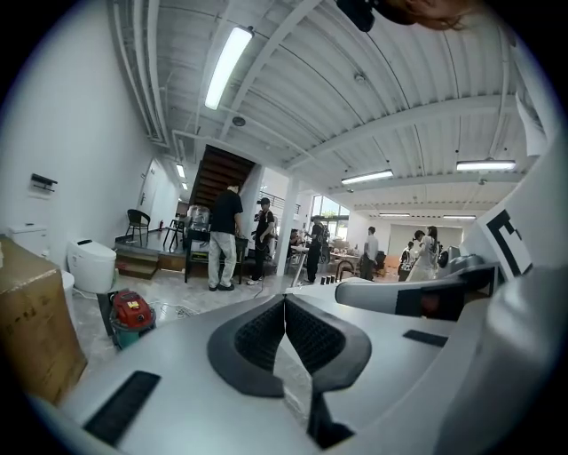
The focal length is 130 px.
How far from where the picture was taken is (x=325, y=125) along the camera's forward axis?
6.055 feet

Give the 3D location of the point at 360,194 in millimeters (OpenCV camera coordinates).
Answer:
(2668, -1196, 4158)

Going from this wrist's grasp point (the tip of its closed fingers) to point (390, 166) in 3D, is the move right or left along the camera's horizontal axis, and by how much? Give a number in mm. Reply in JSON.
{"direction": "right", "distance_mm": 2333}

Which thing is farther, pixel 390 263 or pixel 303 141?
pixel 390 263

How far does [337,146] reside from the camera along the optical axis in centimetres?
203.8

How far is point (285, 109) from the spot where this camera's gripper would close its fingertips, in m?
2.455

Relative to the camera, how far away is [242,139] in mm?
2538

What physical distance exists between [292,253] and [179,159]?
4282mm

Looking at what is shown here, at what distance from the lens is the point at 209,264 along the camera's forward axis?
1872 millimetres

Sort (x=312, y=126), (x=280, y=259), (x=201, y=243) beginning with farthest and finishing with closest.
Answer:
(x=280, y=259)
(x=201, y=243)
(x=312, y=126)

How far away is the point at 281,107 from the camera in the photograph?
5.393ft

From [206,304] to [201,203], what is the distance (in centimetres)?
343.8

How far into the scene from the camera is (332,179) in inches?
144.72

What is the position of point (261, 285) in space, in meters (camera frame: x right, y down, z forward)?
(-0.415, 1.096, 2.470)

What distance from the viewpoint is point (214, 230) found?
1.836 meters

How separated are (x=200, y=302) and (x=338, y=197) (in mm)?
4899

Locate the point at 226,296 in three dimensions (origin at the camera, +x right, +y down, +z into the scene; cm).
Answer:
(-81.9, 98.5, 176.5)

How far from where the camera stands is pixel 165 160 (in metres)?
3.203

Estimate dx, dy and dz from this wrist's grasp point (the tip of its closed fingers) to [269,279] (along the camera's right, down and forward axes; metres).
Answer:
(-0.314, 1.093, 2.828)

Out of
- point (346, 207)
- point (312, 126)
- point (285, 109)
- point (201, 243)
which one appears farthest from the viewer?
point (346, 207)

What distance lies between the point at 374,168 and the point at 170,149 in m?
4.958

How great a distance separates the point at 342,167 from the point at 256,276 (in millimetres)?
3170

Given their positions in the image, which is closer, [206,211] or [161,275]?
[161,275]

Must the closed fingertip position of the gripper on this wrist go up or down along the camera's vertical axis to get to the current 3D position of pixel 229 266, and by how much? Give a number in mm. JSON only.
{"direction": "down", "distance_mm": 512}

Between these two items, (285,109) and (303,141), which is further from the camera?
(303,141)

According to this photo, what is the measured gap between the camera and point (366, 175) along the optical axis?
2.467m

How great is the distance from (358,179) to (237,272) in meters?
3.319
